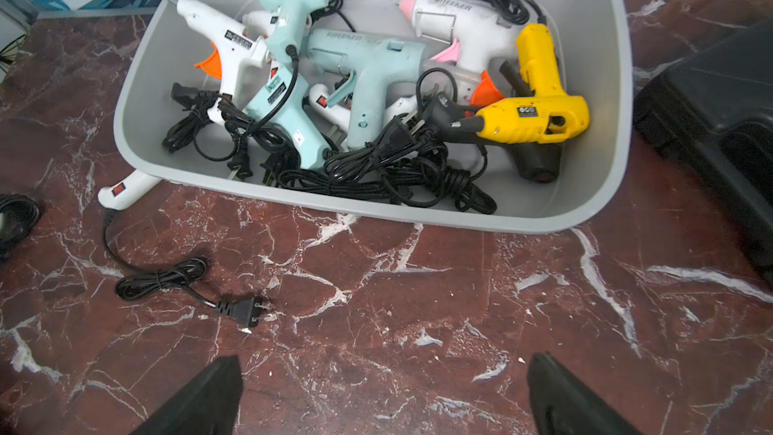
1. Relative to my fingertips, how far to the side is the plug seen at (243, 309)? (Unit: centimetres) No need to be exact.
It comes to 14cm to the left.
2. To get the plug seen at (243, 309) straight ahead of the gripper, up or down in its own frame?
In the tool frame, the vertical direction toward the plug seen at (243, 309) is down.
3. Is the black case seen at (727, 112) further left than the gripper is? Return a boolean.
false
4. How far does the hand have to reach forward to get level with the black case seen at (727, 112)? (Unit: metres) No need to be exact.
0.20m forward.
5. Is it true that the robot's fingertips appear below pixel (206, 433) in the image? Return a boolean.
False.
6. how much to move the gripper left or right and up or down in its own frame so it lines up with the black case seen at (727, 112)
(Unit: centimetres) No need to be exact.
It's 29cm to the right and 3cm up in the gripper's frame.
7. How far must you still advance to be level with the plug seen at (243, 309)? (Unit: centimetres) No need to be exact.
Approx. 16cm.
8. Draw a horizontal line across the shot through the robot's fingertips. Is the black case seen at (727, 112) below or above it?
In the shot, the black case seen at (727, 112) is above the robot's fingertips.
